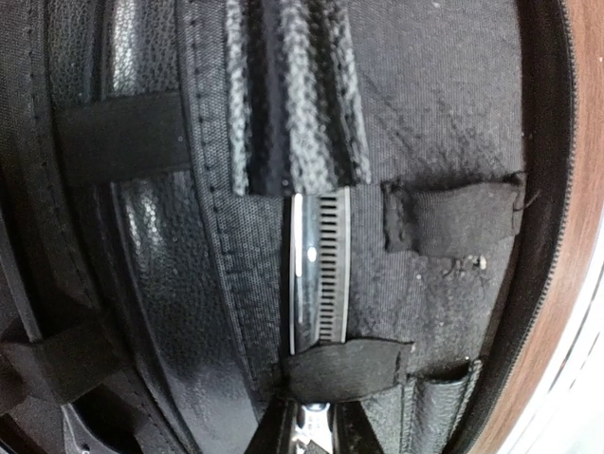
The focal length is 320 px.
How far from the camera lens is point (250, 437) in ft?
0.308

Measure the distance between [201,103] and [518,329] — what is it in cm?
11.0

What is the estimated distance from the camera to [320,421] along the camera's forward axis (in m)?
0.085

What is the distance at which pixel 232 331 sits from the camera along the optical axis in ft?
0.253

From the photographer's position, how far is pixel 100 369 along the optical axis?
6.9 centimetres

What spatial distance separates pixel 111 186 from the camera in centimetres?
6.2

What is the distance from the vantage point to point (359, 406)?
0.076m

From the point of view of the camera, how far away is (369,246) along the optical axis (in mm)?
76

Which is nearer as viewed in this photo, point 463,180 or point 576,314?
point 463,180

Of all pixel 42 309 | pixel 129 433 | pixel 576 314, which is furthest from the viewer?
pixel 576 314

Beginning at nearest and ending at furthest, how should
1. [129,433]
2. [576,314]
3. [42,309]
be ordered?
[42,309], [129,433], [576,314]

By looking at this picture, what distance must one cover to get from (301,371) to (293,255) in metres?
0.035

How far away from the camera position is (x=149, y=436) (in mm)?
87

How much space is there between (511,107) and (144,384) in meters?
0.130

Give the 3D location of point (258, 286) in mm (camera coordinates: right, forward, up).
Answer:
(-10, 73, -14)

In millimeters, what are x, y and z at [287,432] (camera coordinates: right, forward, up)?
(-4, 68, -51)

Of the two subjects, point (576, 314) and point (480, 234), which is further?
point (576, 314)

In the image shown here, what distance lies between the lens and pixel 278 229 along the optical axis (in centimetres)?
7.0

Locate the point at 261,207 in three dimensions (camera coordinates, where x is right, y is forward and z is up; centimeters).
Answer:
(-0.9, 6.8, 0.4)

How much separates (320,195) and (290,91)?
2.2 centimetres

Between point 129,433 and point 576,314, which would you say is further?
point 576,314

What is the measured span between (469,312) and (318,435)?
63 mm

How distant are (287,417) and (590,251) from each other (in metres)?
0.144
